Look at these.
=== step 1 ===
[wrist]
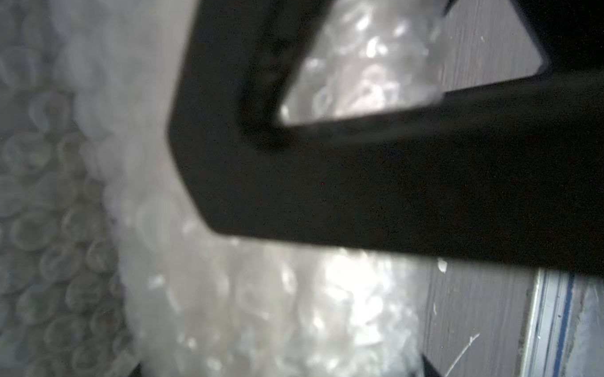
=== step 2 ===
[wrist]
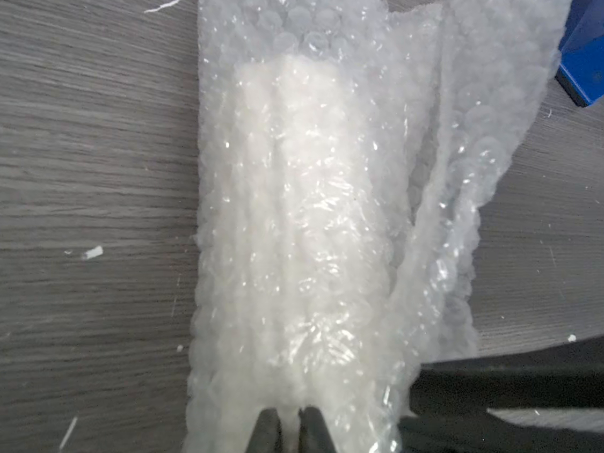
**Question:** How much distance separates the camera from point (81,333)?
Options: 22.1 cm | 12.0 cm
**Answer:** 12.0 cm

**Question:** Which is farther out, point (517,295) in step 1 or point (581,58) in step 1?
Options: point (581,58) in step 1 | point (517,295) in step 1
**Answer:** point (517,295) in step 1

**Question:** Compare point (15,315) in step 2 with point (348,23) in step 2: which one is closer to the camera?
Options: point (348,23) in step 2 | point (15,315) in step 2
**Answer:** point (15,315) in step 2

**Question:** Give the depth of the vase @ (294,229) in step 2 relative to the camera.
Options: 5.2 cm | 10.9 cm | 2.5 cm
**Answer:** 10.9 cm

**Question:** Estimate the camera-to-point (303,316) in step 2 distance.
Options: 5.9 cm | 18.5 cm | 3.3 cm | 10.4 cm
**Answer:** 10.4 cm

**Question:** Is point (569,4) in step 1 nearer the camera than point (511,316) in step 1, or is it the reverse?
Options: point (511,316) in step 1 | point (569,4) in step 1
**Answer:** point (569,4) in step 1

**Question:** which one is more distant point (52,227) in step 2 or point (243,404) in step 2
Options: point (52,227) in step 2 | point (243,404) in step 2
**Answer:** point (52,227) in step 2

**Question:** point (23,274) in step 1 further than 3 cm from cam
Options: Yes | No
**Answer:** Yes

